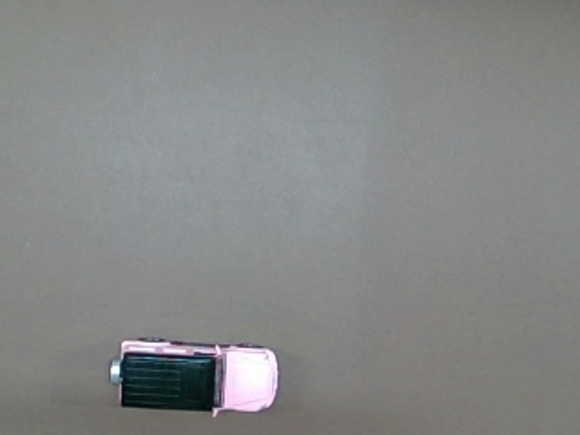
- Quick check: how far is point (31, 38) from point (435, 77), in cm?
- 33.0 cm
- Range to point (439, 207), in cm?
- 59.7 cm
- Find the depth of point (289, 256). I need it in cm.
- 58.2 cm
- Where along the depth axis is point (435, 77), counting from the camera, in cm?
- 60.3 cm
